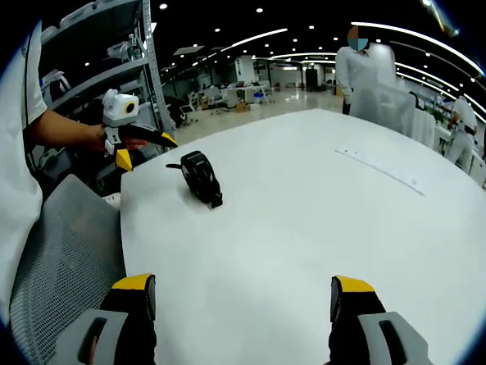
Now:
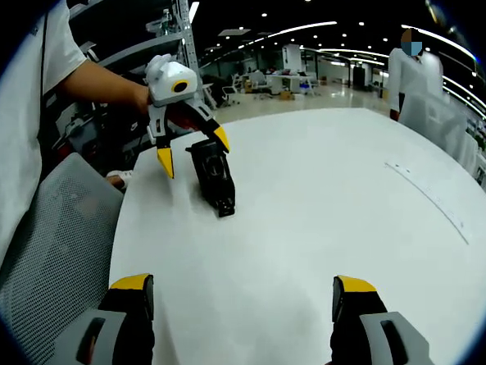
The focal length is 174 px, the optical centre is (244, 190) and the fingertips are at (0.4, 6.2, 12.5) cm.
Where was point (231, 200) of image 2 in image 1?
[218, 194]
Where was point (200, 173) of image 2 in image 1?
[189, 177]
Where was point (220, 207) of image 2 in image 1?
[211, 200]
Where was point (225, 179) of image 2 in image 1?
[211, 180]
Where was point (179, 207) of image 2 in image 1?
[175, 208]
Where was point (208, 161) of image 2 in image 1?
[198, 165]
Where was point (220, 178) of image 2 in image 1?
[208, 179]
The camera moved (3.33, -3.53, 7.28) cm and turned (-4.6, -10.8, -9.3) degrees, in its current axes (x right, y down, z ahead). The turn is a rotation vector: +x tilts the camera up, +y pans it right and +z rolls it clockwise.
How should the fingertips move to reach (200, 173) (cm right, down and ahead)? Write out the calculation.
In image 1: (189, 177)
Lens distortion: small
Corrected for the turn = (189, 177) rotated by (4.6, 10.8, 9.3) degrees = (227, 158)
Parallax in x = 227 − 200 = 27 px
Pixels from centre = 227 − 244 = -17 px
Depth = (focal length × move right − pixels from centre × move ahead) / parallax = (174 × 3.33 − (-17) × 7.28) / 27 = (579.42 − (-123.76)) / 27 = 703.18 / 27 = 26.0 cm
Right of the camera ≈ -6.8 cm
Down from the camera ≈ -2.7 cm
Offset = (right, down, depth) − fingertips = (-6.8, -2.7, 26.0) − (0.4, 6.2, 12.5) = (-7.2, -8.9, 13.5) cm
Would closing now pinch that exact spot? no
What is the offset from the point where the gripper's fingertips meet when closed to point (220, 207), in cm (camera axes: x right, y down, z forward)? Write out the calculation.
In image 1: (211, 200)
Lens distortion: small
Corrected for the turn = (211, 200) rotated by (4.6, 10.8, 9.3) degrees = (244, 183)
Parallax in x = 244 − 220 = 24 px
Pixels from centre = 244 − 244 = 0 px
Depth = (focal length × move right − pixels from centre × move ahead) / parallax = (174 × 3.33 − 0 × 7.28) / 24 = (579.42 − 0) / 24 = 579.42 / 24 = 24.1 cm
Right of the camera = (x − centre x) × depth / focal length = (220 − 244) × 24.1 / 174 = -3.3 cm
Down from the camera = (y − centre y) × depth / focal length = (207 − 190) × 24.1 / 174 = 2.4 cm
Offset = (right, down, depth) − fingertips = (-3.3, 2.4, 24.1) − (0.4, 6.2, 12.5) = (-3.7, -3.8, 11.6) cm
Would closing now pinch that exact spot? no
